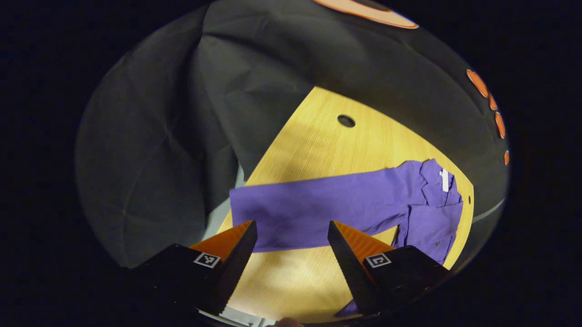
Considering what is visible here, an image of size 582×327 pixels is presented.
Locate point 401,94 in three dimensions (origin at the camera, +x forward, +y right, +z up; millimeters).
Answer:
(295, 344, 259)

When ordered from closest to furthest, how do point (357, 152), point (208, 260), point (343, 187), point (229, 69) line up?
point (208, 260)
point (343, 187)
point (357, 152)
point (229, 69)

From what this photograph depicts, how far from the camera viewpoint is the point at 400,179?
29.8 cm

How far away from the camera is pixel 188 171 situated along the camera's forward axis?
1.551ft

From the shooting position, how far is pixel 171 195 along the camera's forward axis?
379 millimetres

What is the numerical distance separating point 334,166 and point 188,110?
0.575 m

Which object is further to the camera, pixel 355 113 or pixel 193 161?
pixel 193 161

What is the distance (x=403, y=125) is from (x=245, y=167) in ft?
2.620

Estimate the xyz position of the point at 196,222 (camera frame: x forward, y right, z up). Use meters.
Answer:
(0.589, -0.490, -0.325)

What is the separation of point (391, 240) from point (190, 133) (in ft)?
2.447

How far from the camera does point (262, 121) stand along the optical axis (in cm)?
58.2

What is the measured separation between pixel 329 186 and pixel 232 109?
0.516 meters

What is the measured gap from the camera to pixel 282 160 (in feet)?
0.959

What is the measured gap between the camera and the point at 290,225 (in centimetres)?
22.7

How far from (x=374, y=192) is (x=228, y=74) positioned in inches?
25.10

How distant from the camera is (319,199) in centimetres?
25.6

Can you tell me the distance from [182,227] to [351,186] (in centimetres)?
69.6

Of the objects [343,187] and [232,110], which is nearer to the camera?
[343,187]

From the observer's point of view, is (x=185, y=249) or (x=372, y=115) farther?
(x=372, y=115)

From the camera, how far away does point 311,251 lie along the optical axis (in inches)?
8.35

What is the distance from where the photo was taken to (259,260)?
7.64 inches

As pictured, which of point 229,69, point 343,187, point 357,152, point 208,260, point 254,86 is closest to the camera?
point 208,260

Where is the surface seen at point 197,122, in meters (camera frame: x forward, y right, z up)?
(0.494, -0.393, 0.217)
